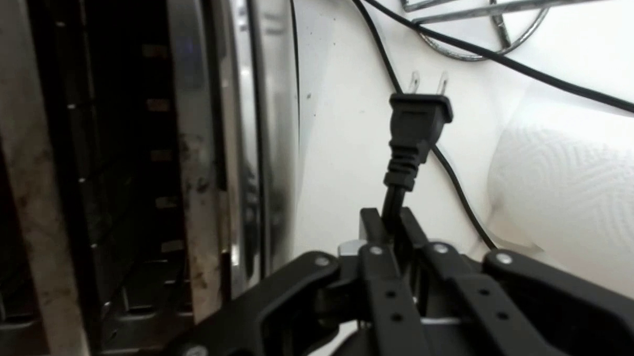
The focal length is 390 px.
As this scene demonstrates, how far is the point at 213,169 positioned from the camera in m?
0.122

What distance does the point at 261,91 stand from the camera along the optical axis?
0.116 metres

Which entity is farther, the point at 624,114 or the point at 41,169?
the point at 624,114

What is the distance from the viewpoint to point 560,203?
27.6 cm

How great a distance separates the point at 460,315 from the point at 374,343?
0.026m

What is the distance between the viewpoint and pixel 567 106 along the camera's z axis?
0.307 meters

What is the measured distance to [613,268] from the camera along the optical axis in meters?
0.243

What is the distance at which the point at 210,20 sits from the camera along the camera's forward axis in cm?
10.8

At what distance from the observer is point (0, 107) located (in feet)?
0.351

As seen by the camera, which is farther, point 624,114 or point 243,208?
point 624,114

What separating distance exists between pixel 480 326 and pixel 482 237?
0.306m

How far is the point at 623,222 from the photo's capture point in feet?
0.763

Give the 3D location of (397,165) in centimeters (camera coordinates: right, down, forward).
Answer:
(3.3, -0.5, 15.7)

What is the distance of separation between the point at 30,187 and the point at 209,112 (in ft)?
0.187

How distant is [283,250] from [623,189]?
0.726ft

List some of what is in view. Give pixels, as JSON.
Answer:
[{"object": "black cable", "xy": [393, 202]}]

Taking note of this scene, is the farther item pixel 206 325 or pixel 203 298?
pixel 203 298

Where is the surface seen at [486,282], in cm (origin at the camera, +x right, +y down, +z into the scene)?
(4.2, 2.6, 9.6)
